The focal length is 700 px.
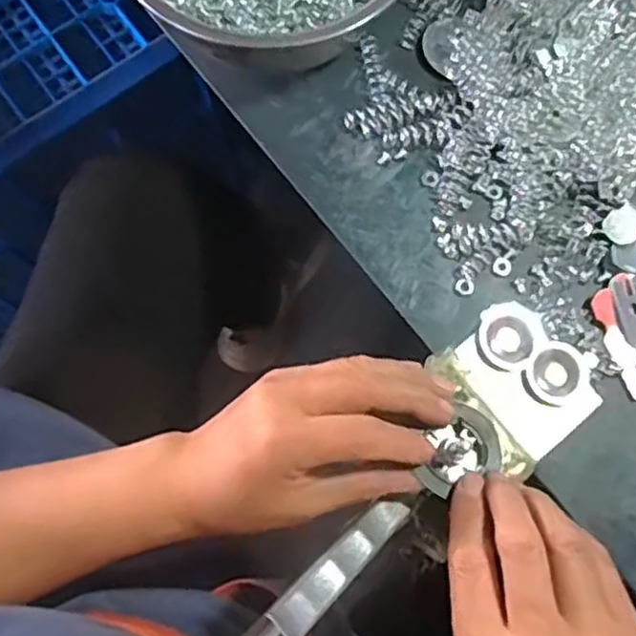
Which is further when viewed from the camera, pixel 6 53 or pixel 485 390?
pixel 6 53

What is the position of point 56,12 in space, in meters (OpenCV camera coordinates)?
(-0.257, -0.301, 0.668)

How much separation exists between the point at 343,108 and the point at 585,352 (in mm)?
209

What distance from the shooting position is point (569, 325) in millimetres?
398

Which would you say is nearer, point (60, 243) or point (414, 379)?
point (414, 379)

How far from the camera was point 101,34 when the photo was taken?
663mm

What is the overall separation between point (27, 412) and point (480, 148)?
333mm

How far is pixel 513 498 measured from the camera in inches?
12.60

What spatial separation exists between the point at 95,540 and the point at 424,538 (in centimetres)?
15.9

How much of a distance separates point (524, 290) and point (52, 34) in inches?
20.89

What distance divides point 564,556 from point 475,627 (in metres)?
0.05

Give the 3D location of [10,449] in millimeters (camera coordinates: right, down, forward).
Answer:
(-195, 82, 458)

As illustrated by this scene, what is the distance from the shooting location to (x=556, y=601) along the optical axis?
294 mm

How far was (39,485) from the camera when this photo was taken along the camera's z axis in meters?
0.36

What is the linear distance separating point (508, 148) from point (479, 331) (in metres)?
0.11

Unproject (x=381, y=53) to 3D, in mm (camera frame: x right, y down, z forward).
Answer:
(42, -174, 445)

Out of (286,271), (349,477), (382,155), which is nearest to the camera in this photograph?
(349,477)

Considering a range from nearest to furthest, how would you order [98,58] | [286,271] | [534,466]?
1. [534,466]
2. [98,58]
3. [286,271]

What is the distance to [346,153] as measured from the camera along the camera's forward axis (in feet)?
1.42

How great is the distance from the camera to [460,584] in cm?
30.7

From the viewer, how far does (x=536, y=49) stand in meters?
0.43

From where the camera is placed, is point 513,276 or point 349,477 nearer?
point 349,477

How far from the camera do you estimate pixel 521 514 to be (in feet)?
1.02
